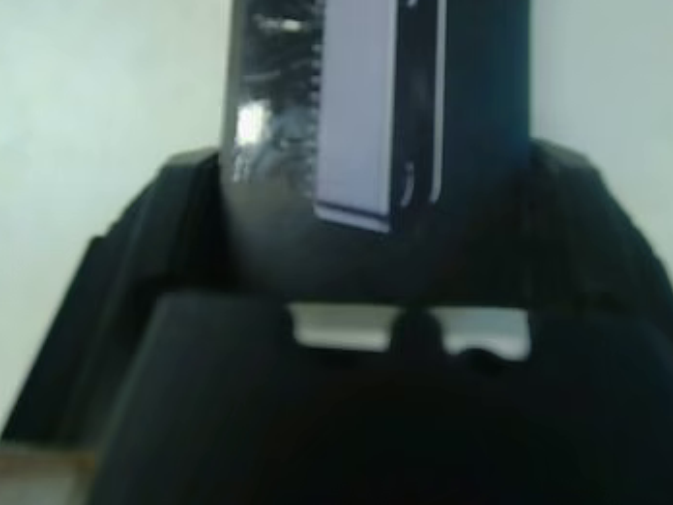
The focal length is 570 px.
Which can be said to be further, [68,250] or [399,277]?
[68,250]

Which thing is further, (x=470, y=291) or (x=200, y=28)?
(x=200, y=28)

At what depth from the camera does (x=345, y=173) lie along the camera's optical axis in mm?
96

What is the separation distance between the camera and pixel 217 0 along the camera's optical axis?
0.402 ft

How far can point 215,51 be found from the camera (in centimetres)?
12.2

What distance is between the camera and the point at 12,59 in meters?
0.118

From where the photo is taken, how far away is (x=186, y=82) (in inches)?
4.77

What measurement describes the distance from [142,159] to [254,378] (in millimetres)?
80

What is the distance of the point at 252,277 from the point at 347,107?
33 mm

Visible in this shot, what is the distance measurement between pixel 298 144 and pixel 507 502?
6.7 centimetres

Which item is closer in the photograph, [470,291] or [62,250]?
[470,291]

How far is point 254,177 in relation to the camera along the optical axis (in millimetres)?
99

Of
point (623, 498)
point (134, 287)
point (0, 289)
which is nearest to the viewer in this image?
point (623, 498)

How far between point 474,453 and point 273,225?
59mm

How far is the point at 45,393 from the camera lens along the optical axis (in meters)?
0.069

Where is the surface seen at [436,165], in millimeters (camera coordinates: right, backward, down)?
(17, -96, -15)

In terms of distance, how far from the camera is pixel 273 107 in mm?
98

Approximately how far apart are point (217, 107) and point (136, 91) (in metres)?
0.017

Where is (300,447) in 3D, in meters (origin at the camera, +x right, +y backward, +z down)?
(-0.003, -0.048, 0.016)

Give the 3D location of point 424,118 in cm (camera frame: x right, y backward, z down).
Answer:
(1.5, -9.5, -2.3)

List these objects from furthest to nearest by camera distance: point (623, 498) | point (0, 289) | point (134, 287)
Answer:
point (0, 289), point (134, 287), point (623, 498)

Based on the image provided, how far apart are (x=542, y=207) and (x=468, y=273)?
17mm

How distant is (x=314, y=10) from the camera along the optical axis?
0.096 meters
